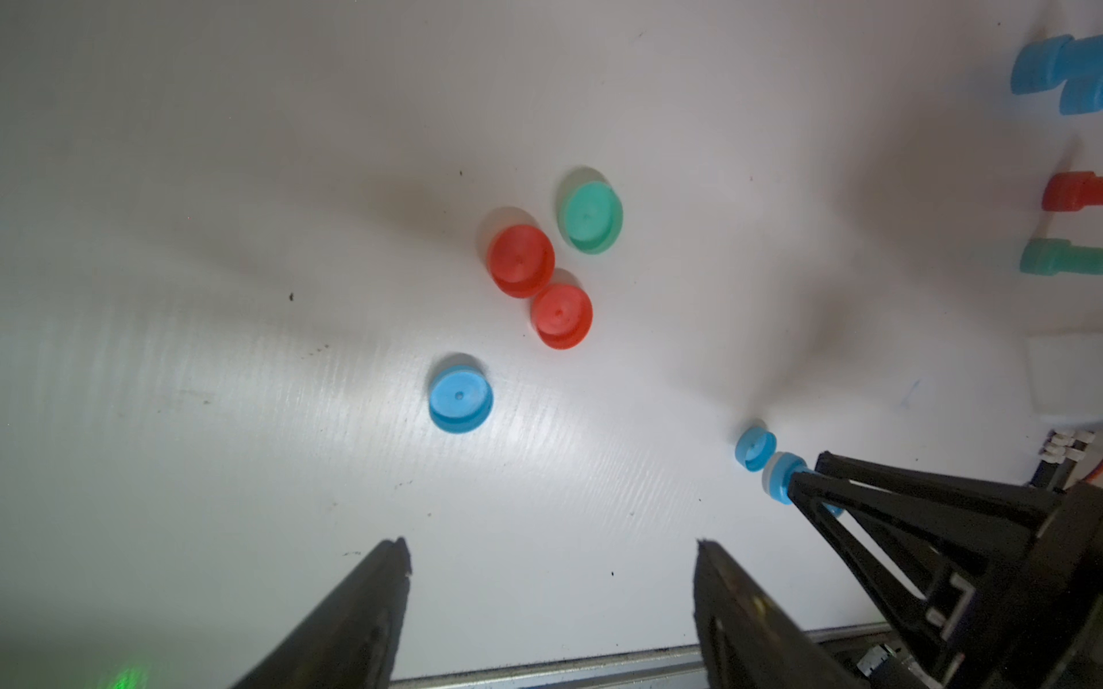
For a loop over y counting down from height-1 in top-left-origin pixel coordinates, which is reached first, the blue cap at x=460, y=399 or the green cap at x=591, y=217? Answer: The blue cap
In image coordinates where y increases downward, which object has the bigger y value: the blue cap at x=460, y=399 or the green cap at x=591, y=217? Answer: The blue cap
